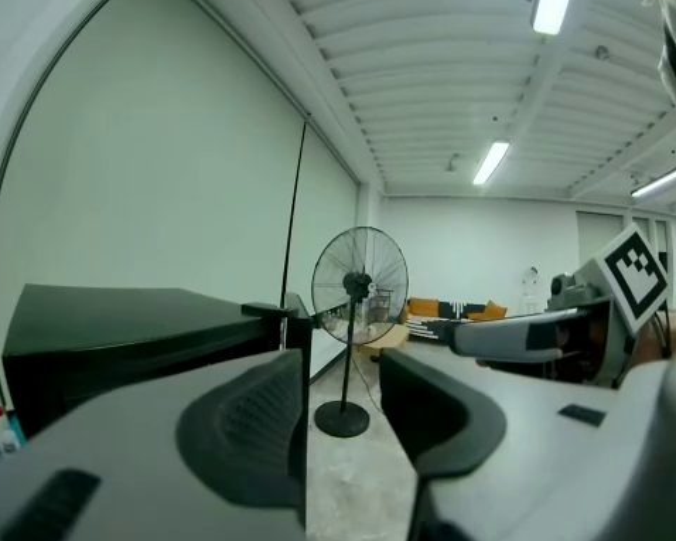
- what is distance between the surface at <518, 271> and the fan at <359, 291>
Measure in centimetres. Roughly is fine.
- About 347 centimeters, straight-line.
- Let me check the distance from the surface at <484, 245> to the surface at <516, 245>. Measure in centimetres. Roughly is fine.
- 61 centimeters
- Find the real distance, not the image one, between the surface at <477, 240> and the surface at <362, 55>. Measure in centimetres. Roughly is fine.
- That's roughly 338 centimeters.
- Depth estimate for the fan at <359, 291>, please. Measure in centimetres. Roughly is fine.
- That's 138 centimeters.
